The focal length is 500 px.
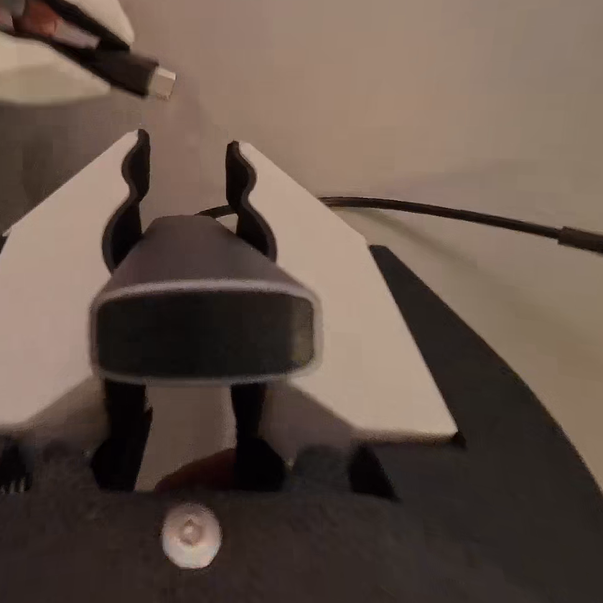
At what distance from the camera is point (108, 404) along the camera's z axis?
7.2 cm

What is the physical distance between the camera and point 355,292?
0.089 m

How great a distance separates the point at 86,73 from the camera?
129 mm

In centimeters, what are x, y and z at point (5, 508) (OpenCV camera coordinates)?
(-3.1, 2.1, 5.1)

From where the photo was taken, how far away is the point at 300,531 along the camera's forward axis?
0.057 m

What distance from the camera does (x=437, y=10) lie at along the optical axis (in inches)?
8.88

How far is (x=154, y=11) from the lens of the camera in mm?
215

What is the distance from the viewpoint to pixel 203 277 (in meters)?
0.048

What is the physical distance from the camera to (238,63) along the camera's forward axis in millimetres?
215

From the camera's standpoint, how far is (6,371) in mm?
66
